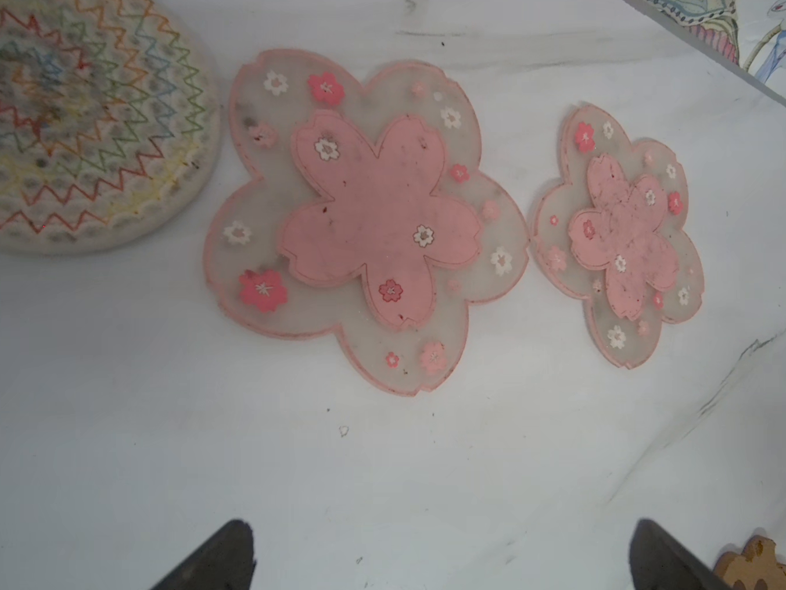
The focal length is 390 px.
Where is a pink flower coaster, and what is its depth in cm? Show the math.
Pixel: (368, 236)
Edge pixels: (231, 197), (526, 248)
Apparent size = √((526 − 231)² + (248 − 197)²) = 299 px
Physical size ≈ 14.5 cm
Distance = focal length × physical size / apparent size = 390 × 14.5 / 299 = 18.9 cm
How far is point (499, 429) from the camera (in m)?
0.205
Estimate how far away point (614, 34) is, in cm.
27.1
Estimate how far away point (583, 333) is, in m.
0.235
